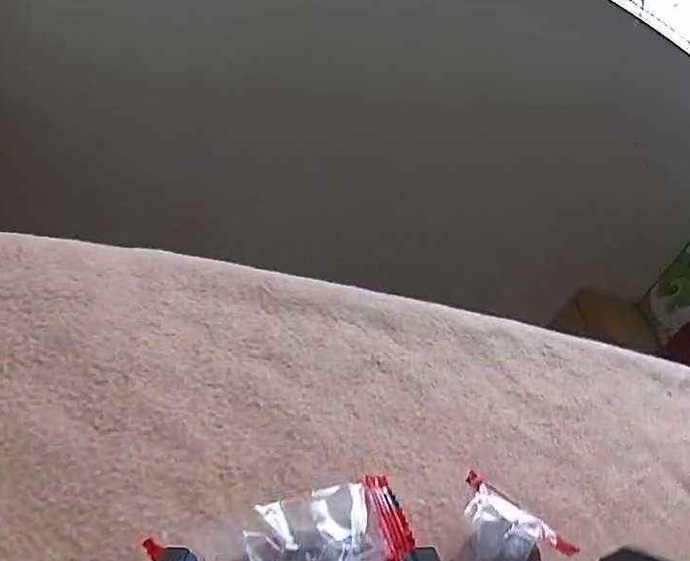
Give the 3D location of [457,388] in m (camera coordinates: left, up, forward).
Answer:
(-0.054, -0.050, 0.276)

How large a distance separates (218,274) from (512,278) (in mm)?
701

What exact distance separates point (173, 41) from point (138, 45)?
37 millimetres

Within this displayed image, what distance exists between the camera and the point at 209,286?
266mm

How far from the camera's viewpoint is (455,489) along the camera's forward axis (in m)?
0.231

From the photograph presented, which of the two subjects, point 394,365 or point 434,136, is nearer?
point 394,365

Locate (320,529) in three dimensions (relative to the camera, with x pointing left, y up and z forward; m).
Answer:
(0.007, -0.072, 0.161)

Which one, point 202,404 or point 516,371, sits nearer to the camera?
point 202,404

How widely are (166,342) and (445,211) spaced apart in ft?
2.023

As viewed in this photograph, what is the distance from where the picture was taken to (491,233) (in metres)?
0.833

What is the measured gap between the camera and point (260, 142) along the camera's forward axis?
690 mm

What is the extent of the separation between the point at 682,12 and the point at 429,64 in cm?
123.6

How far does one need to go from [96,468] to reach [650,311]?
0.971m

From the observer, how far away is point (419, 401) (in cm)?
26.0

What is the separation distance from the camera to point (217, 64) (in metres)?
0.616

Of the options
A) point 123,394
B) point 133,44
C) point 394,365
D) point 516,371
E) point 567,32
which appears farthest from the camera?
point 567,32

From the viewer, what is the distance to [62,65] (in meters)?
0.577

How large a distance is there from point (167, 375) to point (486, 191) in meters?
0.641

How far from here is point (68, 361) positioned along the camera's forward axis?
209 mm

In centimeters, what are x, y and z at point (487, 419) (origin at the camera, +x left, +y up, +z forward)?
(-6.8, -6.3, 26.9)

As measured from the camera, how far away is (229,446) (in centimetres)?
20.8

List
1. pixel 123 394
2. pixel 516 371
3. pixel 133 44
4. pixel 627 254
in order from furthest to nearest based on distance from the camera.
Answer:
pixel 627 254, pixel 133 44, pixel 516 371, pixel 123 394
